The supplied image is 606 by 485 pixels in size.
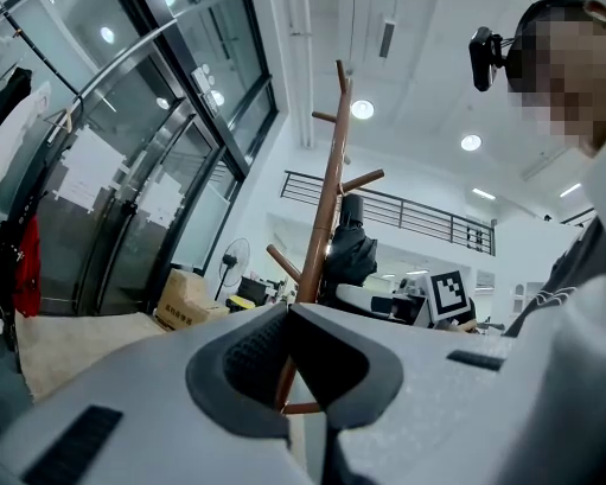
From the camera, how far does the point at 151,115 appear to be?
1.012 metres

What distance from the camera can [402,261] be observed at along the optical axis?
15.027 feet

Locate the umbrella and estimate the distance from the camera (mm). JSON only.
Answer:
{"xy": [351, 254], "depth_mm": 251}

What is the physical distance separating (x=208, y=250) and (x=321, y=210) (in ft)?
9.382

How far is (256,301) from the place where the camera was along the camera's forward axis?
112.59 inches

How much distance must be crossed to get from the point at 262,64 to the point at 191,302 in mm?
3947

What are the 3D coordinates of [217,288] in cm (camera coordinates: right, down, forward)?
(-131.0, 75.1, 259.6)

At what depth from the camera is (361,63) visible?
2528 millimetres

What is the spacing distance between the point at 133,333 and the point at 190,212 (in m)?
1.476

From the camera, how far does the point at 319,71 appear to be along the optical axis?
9.509 feet

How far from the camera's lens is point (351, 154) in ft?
14.480

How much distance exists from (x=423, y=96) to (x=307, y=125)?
277.5 centimetres

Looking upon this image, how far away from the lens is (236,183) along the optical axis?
296.9 centimetres

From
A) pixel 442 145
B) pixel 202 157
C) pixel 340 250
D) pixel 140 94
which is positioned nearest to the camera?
pixel 340 250

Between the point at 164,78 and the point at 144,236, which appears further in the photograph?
the point at 144,236

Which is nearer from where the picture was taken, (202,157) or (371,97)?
(202,157)

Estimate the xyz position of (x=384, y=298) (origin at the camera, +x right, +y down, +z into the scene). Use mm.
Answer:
(103, 71, 218)

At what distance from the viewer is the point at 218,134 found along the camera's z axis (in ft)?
6.307
